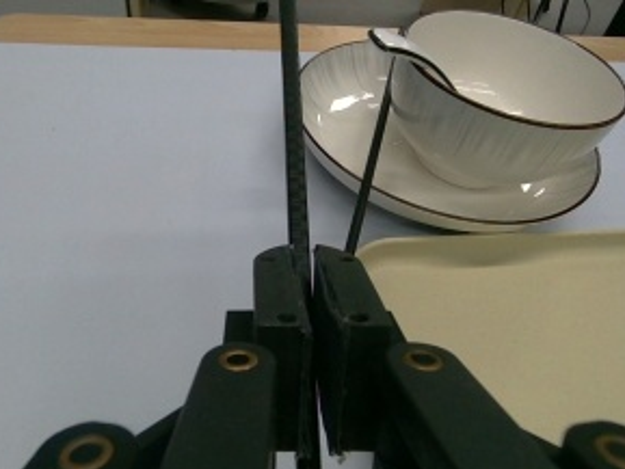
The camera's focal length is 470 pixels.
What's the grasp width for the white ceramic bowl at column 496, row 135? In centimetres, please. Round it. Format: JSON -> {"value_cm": 10}
